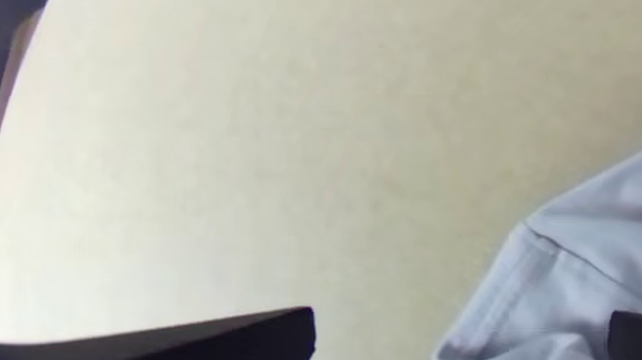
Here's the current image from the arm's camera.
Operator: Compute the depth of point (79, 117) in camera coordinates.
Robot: About 32.6 cm
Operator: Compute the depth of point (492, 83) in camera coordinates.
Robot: About 17.6 cm
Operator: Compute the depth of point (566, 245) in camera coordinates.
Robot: About 15.0 cm
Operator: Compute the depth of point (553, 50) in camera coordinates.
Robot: About 16.5 cm
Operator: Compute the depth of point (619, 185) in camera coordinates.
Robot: About 14.5 cm
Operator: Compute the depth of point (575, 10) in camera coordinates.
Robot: About 16.3 cm
